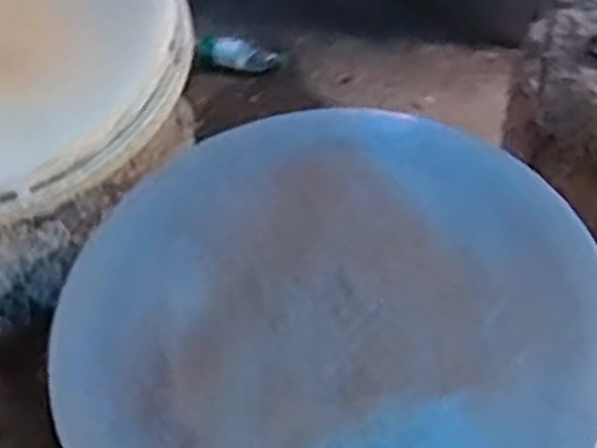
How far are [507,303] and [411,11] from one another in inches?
62.12

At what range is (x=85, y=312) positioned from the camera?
0.628 metres

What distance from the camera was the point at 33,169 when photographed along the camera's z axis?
75.1 cm

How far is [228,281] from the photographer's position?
0.641m

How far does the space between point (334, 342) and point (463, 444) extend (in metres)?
0.105

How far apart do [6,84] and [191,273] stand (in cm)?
29.0

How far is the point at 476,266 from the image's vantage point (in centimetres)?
63.3

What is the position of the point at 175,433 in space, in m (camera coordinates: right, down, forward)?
(-0.076, 0.128, 0.572)

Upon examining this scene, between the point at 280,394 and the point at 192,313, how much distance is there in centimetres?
8.5

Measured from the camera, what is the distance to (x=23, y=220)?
733mm

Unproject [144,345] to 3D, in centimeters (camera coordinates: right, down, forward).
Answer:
(-10.2, 7.9, 60.8)

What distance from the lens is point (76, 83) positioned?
793 millimetres

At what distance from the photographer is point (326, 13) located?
7.285ft

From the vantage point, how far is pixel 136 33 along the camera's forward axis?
2.662 ft

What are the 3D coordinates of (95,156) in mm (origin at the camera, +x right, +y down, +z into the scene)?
(-168, -56, 748)

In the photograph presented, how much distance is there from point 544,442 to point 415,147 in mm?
246

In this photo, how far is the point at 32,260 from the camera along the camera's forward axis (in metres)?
0.760
